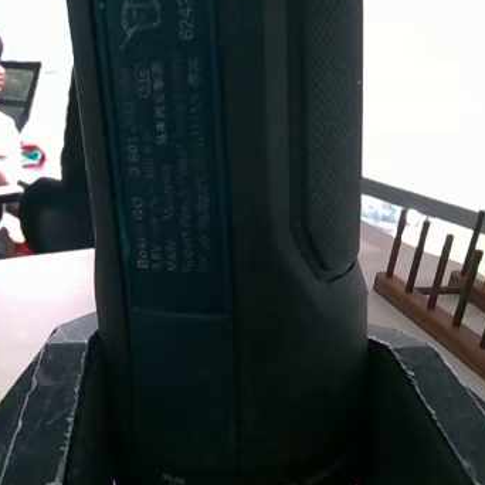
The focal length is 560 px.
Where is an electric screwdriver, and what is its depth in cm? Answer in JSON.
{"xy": [220, 41], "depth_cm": 5.8}
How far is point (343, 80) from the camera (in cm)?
6.3
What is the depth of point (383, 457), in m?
0.076
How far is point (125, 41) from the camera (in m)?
0.061
